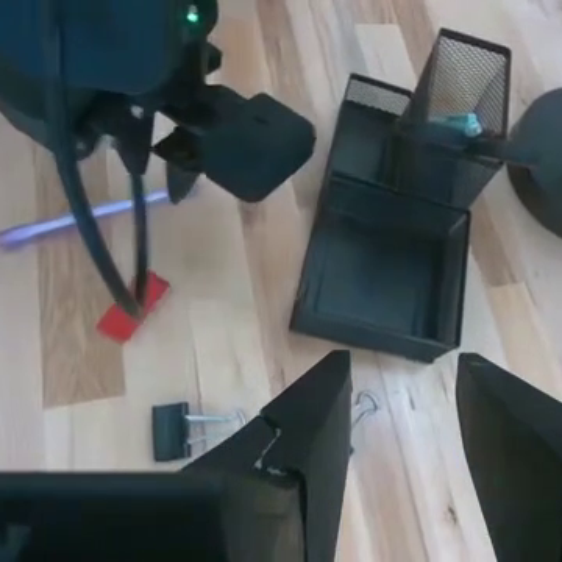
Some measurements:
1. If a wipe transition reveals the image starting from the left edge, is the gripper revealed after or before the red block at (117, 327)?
After.
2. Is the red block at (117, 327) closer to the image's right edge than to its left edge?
No.
